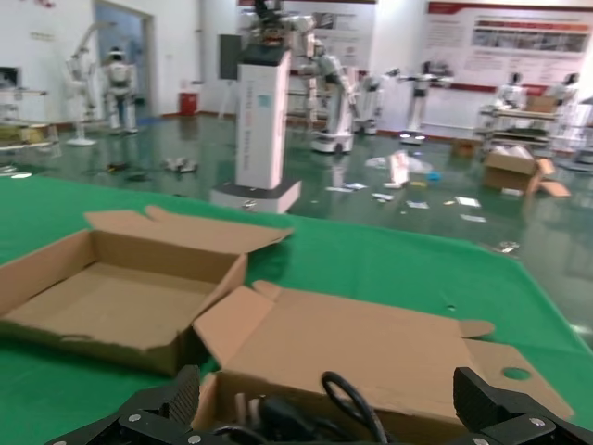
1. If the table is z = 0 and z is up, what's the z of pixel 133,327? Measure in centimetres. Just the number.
0.0
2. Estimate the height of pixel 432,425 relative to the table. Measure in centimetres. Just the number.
4.5
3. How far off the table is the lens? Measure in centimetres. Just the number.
27.5
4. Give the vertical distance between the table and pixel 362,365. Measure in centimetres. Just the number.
3.7
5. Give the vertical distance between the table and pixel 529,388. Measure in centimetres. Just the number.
3.8
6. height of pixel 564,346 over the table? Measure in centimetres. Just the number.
0.0
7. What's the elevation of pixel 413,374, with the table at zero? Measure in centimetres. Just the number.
3.7
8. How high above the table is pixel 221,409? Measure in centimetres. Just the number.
1.6
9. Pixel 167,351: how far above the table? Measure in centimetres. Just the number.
3.9
